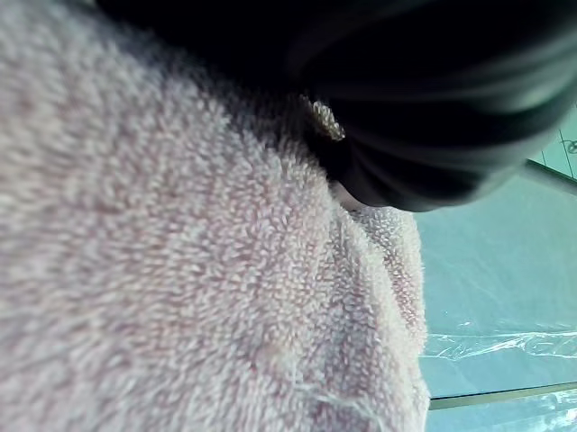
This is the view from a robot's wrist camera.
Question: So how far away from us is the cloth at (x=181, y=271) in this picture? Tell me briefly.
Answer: Estimated at 0.066 m.

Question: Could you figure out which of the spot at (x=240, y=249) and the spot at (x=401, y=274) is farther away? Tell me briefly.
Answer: The spot at (x=401, y=274) is the more distant one.

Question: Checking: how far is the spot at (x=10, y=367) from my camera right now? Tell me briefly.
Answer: Around 0.045 m.

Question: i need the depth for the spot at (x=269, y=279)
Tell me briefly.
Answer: Looks like 0.077 m.

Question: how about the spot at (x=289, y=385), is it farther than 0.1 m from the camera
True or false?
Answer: False

